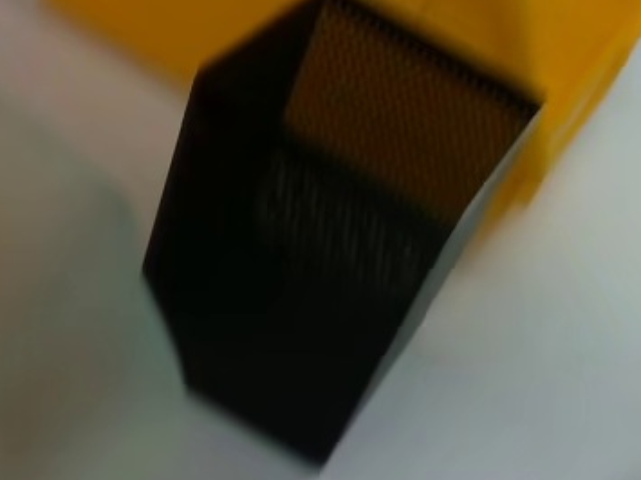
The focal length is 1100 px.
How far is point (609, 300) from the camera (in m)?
0.423
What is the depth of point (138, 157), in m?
0.390
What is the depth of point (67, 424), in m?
0.269
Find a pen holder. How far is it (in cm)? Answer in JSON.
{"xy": [287, 183], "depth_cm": 26.3}
